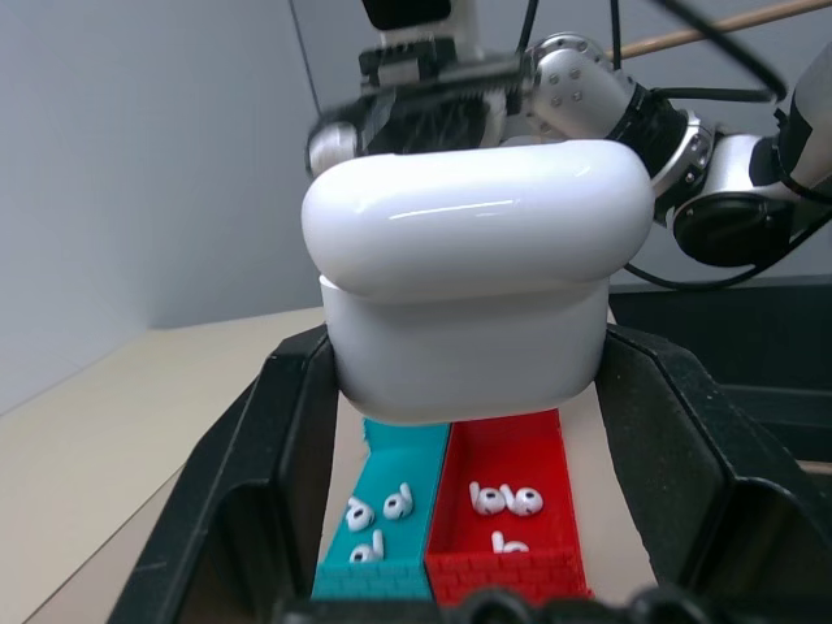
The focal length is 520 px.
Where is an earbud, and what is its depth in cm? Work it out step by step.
Position in the image: (399, 503)
Edges: (386, 517), (410, 493)
Size in the image = √((410 - 386)² + (517 - 493)²) = 34 px
Actual size ≈ 2.1 cm
Distance = focal length × actual size / size in the image = 520 × 2.1 / 34 = 32.1 cm
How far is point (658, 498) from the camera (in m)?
0.073
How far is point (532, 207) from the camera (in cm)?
7.1
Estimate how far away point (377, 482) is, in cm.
35.0
